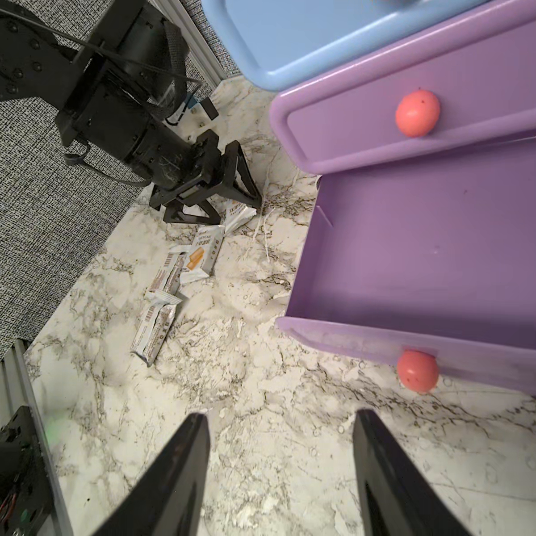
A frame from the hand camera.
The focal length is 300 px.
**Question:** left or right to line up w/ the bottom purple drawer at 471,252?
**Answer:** right

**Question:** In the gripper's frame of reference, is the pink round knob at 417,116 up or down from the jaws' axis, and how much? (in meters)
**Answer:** up: 0.080 meters

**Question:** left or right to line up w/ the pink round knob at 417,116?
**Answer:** right

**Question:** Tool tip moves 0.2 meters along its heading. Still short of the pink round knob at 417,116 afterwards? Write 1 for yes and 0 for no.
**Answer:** 0

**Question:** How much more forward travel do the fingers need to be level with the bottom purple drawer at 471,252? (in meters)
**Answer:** ~0.147 meters

